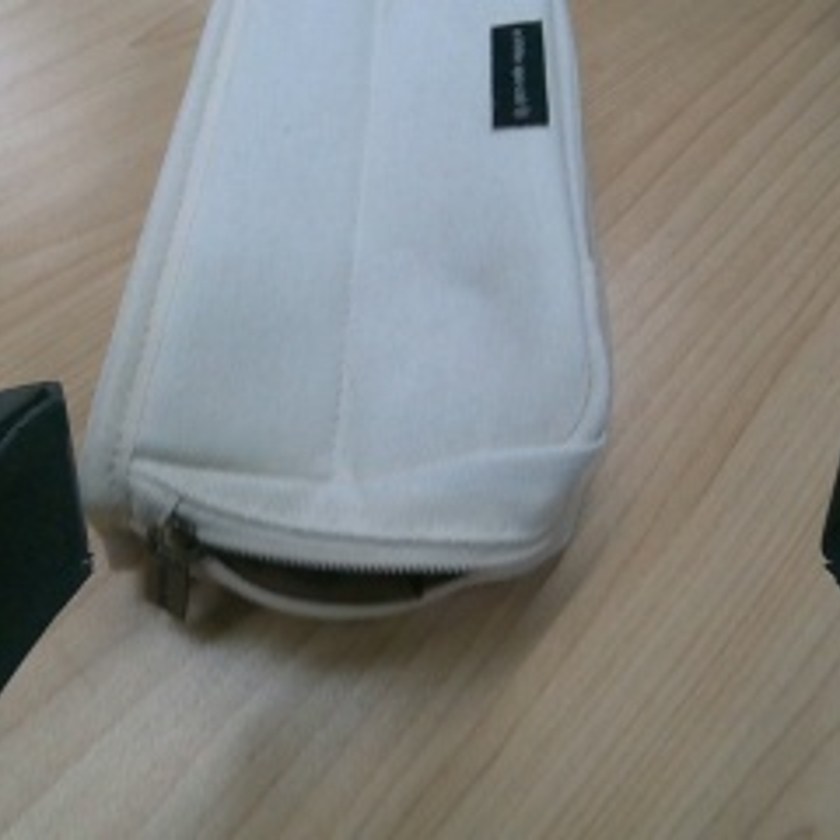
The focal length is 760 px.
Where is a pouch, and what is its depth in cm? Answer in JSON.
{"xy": [365, 299], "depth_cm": 18.3}
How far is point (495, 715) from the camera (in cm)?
15.7
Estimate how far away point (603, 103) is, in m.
0.256
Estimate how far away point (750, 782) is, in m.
0.153
